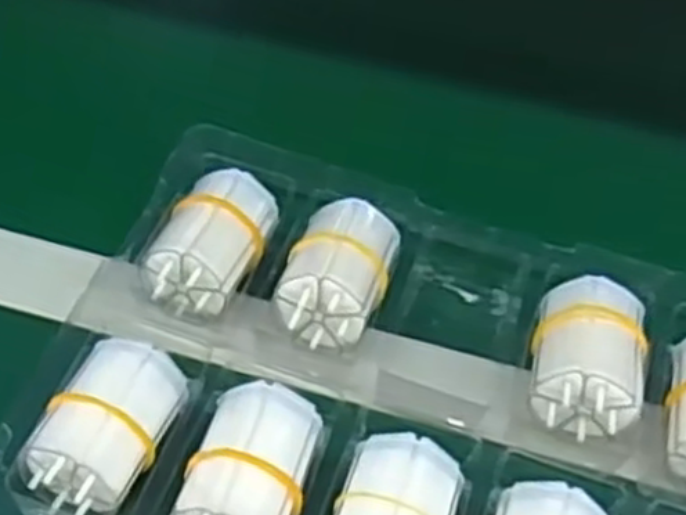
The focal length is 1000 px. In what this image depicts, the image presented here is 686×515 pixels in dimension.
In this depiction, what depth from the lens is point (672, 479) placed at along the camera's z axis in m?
0.383

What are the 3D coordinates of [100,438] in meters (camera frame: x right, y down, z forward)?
(-0.082, 0.061, 0.327)

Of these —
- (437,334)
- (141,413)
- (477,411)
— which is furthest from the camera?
(437,334)

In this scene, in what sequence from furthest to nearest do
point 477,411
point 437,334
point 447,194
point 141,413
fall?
point 447,194
point 437,334
point 477,411
point 141,413

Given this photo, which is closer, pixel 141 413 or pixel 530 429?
pixel 141 413

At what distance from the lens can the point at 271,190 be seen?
435 millimetres

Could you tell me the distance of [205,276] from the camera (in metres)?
0.386

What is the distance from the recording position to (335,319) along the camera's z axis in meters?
0.387

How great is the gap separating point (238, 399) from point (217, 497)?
0.146 feet

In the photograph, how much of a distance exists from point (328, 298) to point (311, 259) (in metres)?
0.024

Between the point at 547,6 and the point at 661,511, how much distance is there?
1.561m

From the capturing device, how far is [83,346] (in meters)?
0.361

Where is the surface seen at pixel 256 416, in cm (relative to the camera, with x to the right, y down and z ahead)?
(-3.0, 5.5, 34.0)

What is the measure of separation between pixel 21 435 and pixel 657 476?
0.235 m

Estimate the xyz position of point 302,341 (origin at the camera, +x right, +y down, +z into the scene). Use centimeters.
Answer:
(-1.6, 3.3, 39.7)

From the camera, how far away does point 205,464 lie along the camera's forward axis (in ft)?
1.078

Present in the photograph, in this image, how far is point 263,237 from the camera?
1.351ft

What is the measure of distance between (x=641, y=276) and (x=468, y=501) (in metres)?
0.136

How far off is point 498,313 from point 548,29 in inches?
59.00

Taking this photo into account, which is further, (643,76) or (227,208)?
(643,76)

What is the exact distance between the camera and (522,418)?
0.390 m

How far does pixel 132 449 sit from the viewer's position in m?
0.332

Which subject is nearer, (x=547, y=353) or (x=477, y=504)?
(x=477, y=504)
